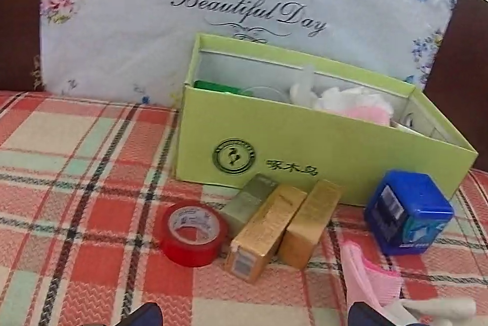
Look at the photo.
Q1. On a centred gripper, which side is a bumper pad against the blue box seen at (408, 210) least needed, right or left?
A1. left

Q2. Suppose the image is cut in two down the middle and only the left piece is saved. Is the blue box seen at (408, 210) in the saved piece?
A2. no

